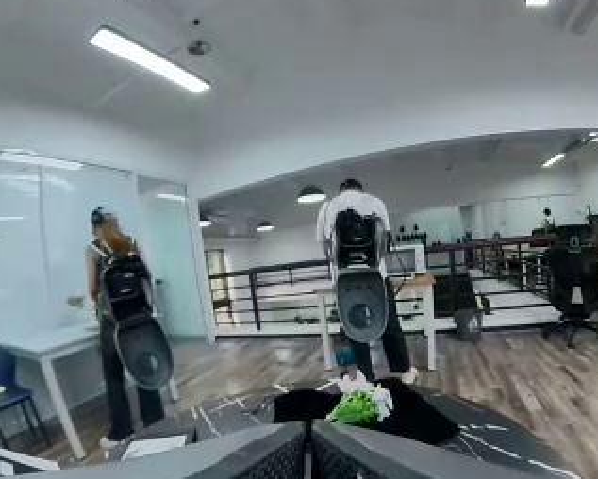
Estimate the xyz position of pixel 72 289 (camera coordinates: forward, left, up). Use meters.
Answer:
(2.300, 2.164, -0.401)

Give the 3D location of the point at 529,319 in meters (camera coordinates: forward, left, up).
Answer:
(2.528, -2.537, -0.796)

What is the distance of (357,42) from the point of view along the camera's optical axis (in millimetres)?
3238

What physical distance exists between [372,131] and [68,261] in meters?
3.455

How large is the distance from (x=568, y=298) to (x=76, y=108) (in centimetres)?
507.3

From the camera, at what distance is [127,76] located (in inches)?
119.90

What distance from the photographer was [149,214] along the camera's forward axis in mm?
3497

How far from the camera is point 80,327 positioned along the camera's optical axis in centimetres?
205.6

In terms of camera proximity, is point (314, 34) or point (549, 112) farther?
point (314, 34)

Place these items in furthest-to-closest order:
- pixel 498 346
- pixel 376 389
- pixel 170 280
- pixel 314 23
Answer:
1. pixel 170 280
2. pixel 314 23
3. pixel 498 346
4. pixel 376 389

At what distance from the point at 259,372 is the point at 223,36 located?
143.80 inches

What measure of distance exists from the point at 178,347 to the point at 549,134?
537.1 cm

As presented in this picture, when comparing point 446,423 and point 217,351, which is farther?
point 217,351

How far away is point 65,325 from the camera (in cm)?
214.8

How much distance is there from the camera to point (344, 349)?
250.4 cm

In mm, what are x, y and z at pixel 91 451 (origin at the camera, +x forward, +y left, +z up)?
(1337, 1418, -1348)

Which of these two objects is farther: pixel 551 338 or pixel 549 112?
pixel 549 112

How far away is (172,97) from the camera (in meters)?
3.689

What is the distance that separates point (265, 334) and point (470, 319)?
2623 mm

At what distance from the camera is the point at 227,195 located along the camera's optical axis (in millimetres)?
4074

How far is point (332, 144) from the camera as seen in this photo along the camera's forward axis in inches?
133.20

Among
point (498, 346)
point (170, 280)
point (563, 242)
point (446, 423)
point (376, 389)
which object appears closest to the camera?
point (446, 423)

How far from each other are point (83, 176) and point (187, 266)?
1786mm
